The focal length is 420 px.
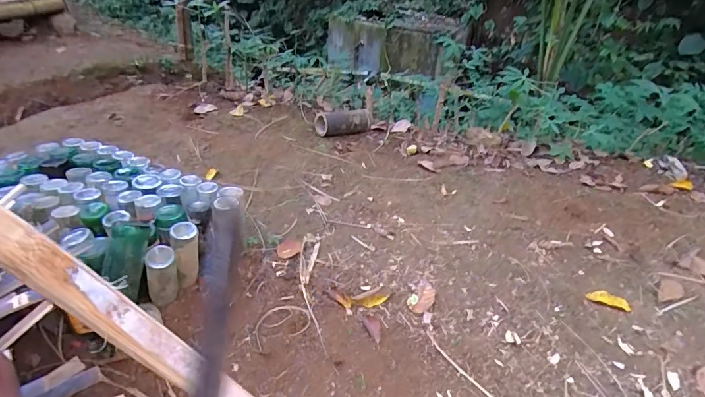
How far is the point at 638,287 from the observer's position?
1186 mm

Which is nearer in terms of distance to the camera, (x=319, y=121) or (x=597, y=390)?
(x=597, y=390)

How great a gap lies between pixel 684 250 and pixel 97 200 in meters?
1.702

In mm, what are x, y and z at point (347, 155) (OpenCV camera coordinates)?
(-21, -178, 1762)

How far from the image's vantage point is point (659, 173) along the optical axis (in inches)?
71.12

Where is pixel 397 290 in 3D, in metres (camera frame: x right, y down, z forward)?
(0.118, 0.240, 1.100)

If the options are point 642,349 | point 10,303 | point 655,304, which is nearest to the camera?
point 10,303

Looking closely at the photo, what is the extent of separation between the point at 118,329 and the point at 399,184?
1.380 meters

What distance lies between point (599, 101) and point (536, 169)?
3.171ft

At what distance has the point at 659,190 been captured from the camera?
1684 mm

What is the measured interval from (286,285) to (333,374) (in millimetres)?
285

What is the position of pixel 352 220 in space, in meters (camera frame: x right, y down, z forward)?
(-0.001, 0.072, 1.364)

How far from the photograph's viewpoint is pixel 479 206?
148.9cm

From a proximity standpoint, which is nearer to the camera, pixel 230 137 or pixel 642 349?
pixel 642 349

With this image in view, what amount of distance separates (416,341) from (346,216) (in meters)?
0.518

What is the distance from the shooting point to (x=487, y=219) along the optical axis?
4.674 ft

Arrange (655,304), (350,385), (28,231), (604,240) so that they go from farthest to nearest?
(604,240) → (655,304) → (350,385) → (28,231)

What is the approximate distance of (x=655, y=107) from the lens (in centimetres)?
224.3

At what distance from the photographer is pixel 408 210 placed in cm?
144.5

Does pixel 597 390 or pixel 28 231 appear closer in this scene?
pixel 28 231

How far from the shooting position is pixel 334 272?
114.3cm

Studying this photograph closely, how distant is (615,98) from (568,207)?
124.4 cm

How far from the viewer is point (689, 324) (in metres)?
1.084
